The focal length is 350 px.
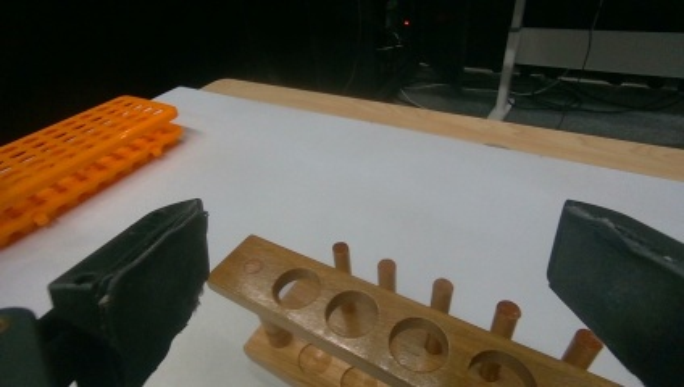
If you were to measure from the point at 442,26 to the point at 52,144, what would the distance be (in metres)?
1.683

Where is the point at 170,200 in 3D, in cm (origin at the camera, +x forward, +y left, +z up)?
(36.9, 18.0, -0.7)

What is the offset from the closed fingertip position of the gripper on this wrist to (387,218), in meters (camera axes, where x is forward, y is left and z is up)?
(0.201, -0.033, -0.013)

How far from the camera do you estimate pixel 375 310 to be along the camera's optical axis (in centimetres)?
15.3

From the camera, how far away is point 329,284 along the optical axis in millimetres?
161

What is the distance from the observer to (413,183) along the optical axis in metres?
0.348

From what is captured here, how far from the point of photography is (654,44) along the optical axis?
1264mm

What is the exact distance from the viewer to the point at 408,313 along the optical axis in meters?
0.146

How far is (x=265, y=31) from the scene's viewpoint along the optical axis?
5.193 feet

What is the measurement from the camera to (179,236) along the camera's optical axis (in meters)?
0.073

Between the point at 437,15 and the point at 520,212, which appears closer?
the point at 520,212

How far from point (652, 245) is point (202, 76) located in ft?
5.237

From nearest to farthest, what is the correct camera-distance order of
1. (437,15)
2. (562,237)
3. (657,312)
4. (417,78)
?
1. (657,312)
2. (562,237)
3. (437,15)
4. (417,78)

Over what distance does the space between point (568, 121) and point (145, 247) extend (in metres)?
1.818

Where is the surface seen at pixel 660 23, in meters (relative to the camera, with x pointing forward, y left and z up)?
(1.405, -1.287, 0.690)

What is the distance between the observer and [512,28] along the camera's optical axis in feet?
4.613

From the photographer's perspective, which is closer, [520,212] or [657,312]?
[657,312]

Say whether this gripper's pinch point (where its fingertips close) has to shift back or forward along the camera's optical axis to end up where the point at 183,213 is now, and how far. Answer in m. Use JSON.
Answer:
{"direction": "back", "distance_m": 0.034}

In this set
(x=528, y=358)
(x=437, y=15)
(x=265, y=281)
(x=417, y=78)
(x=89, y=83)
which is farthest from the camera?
(x=417, y=78)

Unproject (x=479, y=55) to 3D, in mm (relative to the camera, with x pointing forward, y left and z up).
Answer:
(1945, -777, 777)

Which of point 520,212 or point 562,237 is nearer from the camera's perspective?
point 562,237

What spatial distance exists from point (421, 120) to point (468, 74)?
69.83 inches

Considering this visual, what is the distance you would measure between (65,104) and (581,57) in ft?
5.996

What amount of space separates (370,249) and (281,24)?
1516mm

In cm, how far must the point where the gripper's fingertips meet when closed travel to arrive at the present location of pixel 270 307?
7.2

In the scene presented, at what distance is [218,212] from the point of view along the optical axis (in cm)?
34.6

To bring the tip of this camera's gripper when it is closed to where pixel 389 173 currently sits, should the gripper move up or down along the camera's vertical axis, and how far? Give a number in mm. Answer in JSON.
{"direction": "up", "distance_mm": 30}
